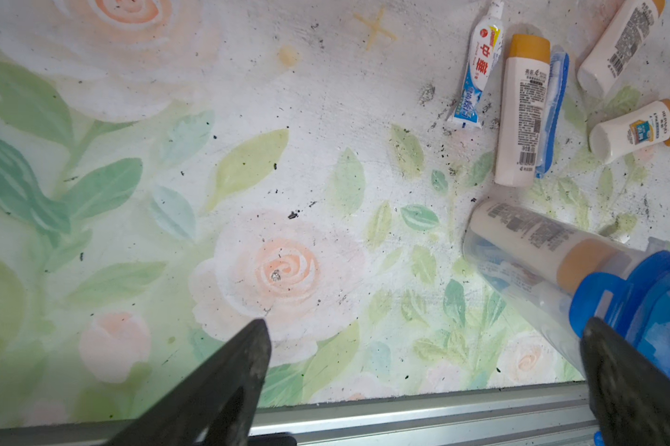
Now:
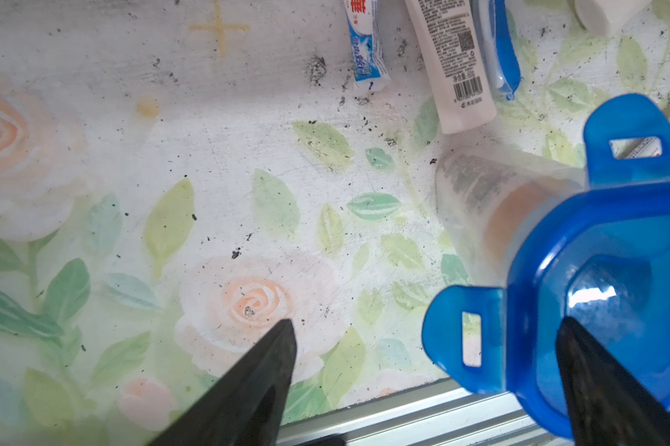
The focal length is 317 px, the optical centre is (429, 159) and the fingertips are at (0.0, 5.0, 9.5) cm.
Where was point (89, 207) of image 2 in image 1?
[182, 114]
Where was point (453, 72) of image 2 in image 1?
[524, 143]
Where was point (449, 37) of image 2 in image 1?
[530, 118]
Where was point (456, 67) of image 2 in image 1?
[526, 140]
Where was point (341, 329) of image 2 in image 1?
[347, 321]
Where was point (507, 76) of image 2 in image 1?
[546, 160]
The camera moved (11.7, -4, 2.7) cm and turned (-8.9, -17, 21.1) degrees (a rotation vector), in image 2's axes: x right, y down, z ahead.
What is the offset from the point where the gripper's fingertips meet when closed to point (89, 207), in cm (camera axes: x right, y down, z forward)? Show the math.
Same point in image 1: (182, 114)
Lens distortion: small
Without the rotation = (182, 114) rotated by (8.9, 17, -21.1) degrees = (297, 139)
Disparity in x = 297 - 89 = 208 px
Pixels from centre = 297 - 429 = -132 px
Depth = (focal length * move right - pixels from centre * move ahead) / disparity = (317 * 11.7 - (-132) * 2.7) / 208 = (3708.9 - (-356.4)) / 208 = 4065.3 / 208 = 19.5 cm
Right of the camera ≈ -21.0 cm
Down from the camera ≈ 2.8 cm
Offset = (right, down, depth) - fingertips = (-21.0, 2.8, 19.5) - (0.0, 5.0, 9.5) = (-21.0, -2.2, 10.0) cm
Between the fingers? no
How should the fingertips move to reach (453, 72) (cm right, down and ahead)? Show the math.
Same point in image 1: (524, 143)
Lens distortion: small
Without the rotation = (524, 143) rotated by (8.9, 17, -21.1) degrees = (618, 29)
Disparity in x = 618 - 453 = 165 px
Pixels from centre = 618 - 429 = 189 px
Depth = (focal length * move right - pixels from centre * move ahead) / disparity = (317 * 11.7 - 189 * 2.7) / 165 = (3708.9 - 510.3) / 165 = 3198.6 / 165 = 19.4 cm
Right of the camera ≈ 1.5 cm
Down from the camera ≈ -5.0 cm
Offset = (right, down, depth) - fingertips = (1.5, -5.0, 19.4) - (0.0, 5.0, 9.5) = (1.5, -10.0, 9.9) cm
Between the fingers? no
